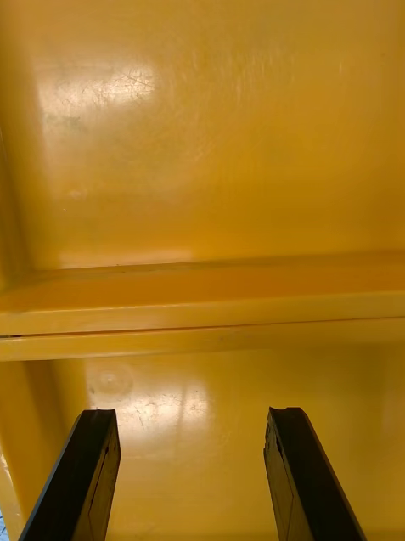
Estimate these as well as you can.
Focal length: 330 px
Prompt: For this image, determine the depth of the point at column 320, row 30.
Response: 19.8 cm

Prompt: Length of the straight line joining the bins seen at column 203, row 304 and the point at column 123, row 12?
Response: 18.4 cm

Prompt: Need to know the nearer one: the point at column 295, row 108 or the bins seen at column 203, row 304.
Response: the bins seen at column 203, row 304

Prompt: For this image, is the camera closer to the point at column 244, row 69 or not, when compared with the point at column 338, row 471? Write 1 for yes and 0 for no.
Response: 1

